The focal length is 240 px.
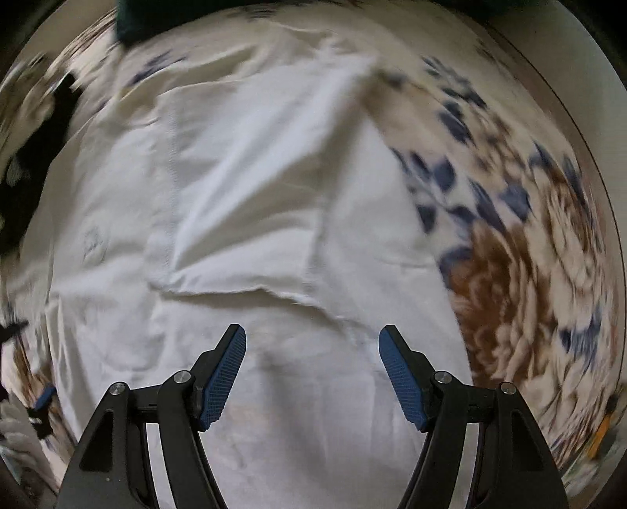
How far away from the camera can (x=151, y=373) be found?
151 millimetres

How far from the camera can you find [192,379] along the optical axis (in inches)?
2.88

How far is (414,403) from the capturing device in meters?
0.070

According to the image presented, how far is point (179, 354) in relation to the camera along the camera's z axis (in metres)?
0.156

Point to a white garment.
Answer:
(250,219)
